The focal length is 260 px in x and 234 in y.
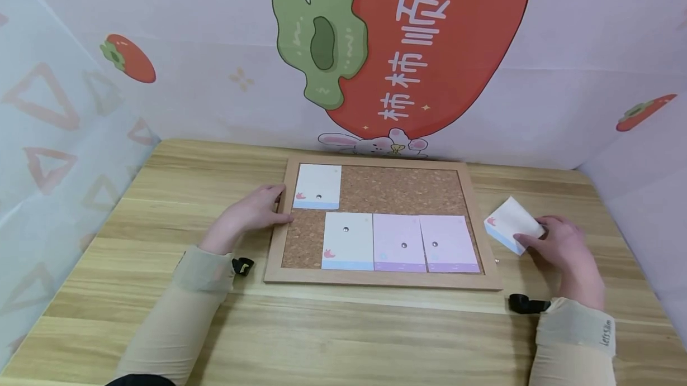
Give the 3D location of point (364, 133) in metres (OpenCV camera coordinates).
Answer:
(0.042, -0.134, 0.530)

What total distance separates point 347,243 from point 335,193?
0.388 ft

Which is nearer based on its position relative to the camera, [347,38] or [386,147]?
[347,38]

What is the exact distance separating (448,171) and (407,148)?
0.365ft

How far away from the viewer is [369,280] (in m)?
0.443

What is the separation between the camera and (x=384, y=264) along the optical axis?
45.4 cm

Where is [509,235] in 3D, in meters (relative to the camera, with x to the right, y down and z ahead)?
(0.320, 0.090, 0.504)

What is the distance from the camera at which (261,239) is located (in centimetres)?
49.1

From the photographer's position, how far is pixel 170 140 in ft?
2.040

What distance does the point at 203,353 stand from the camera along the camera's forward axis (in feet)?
1.269

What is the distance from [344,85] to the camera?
44.0 centimetres

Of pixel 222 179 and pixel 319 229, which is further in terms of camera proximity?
pixel 222 179

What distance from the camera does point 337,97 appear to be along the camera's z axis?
460 millimetres

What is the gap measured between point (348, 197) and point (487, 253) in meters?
0.280

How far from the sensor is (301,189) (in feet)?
1.762

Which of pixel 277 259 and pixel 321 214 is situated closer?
pixel 277 259

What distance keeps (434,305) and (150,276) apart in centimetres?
48.2

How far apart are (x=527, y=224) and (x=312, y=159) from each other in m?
0.460

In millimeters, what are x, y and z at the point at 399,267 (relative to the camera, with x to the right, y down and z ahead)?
(96, 142, 453)

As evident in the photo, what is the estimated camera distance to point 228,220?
1.244ft

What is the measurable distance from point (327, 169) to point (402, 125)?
0.608 feet

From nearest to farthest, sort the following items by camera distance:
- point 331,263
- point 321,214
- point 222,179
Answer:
point 331,263, point 321,214, point 222,179

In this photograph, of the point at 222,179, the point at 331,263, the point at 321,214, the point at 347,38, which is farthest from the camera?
the point at 222,179
